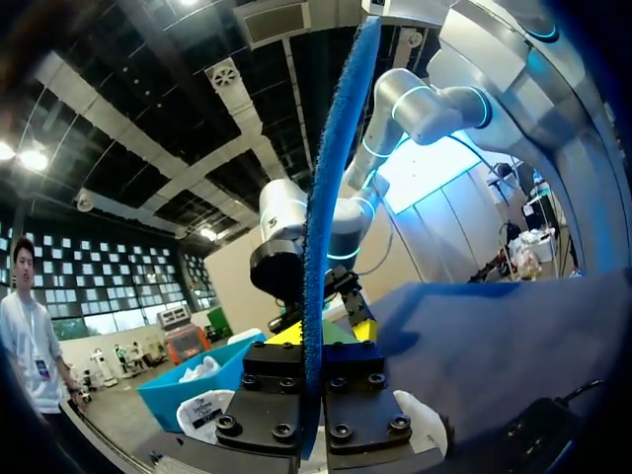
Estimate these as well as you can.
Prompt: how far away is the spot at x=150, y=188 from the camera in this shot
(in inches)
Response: ~176.7 in.

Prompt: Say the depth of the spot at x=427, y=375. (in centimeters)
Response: ~25.0 cm.

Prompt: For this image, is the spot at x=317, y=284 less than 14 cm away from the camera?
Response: Yes.

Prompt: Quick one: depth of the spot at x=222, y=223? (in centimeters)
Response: ~712.6 cm.

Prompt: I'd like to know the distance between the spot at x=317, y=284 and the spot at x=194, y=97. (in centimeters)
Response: ~513.4 cm.

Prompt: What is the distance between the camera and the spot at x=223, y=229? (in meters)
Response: ~7.181 m.

